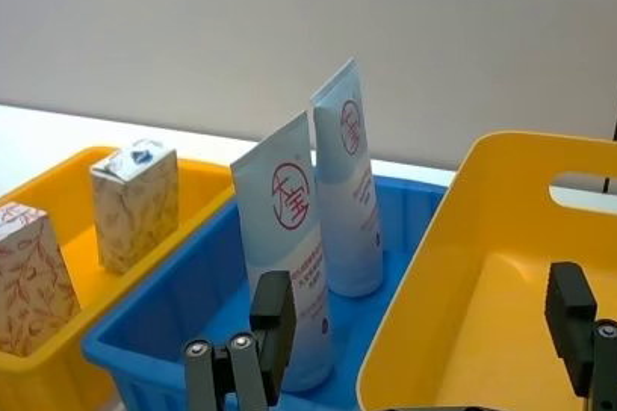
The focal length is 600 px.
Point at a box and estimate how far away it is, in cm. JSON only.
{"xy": [138, 180], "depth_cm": 43.7}
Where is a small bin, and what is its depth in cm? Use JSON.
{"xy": [47, 392], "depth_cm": 33.7}
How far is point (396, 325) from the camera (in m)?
0.305
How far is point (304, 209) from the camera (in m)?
0.343
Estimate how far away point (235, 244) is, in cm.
46.2
